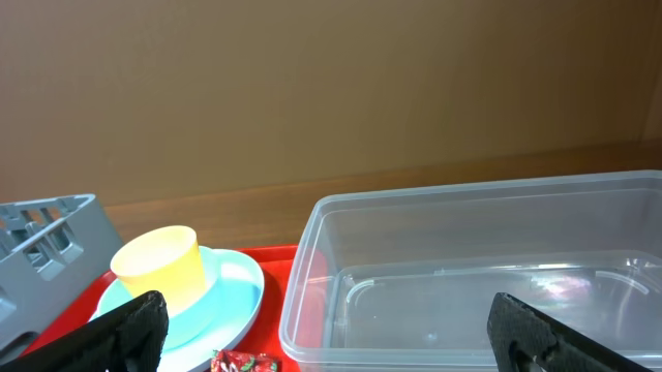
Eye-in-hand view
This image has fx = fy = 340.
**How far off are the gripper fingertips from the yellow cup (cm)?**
About 27.3 centimetres straight-line.

